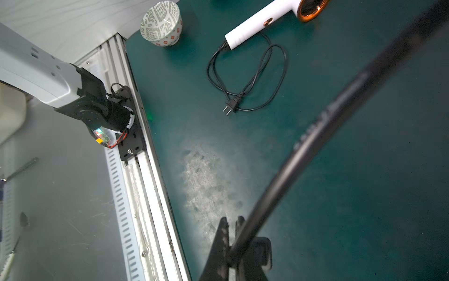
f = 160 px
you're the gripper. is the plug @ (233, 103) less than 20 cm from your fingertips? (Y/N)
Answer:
N
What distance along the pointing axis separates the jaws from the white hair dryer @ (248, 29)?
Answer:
Something like 38.9 cm.
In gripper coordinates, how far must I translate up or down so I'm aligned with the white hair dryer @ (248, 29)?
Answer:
Move 13.4 cm up.
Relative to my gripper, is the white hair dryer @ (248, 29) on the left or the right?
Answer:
Right, as far as I can tell.
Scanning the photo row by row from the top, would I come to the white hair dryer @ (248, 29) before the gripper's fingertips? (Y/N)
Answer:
Y.
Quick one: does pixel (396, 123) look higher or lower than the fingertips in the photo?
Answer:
Pixel (396, 123) is higher in the photo.
